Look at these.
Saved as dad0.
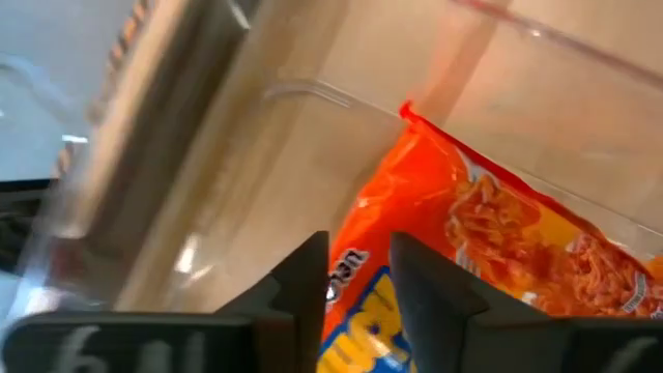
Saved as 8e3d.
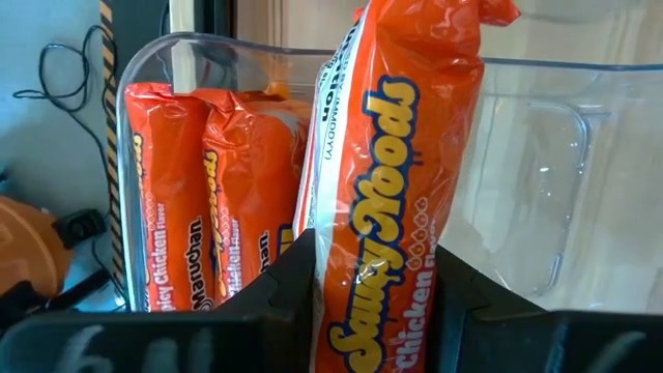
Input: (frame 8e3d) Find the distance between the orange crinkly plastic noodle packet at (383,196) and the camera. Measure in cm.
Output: The depth of the orange crinkly plastic noodle packet at (383,196) is 6.6 centimetres.
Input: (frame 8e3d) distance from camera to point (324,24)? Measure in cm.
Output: Point (324,24) sits 21.2 centimetres from the camera.
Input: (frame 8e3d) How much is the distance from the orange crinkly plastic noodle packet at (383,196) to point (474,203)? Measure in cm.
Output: The 3D distance between the orange crinkly plastic noodle packet at (383,196) and point (474,203) comes to 18.6 centimetres.
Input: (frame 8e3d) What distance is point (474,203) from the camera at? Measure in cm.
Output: Point (474,203) has a depth from the camera of 22.9 centimetres.
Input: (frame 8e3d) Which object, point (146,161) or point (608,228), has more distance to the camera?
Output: Looking at point (146,161) and point (608,228), the one further back is point (608,228).
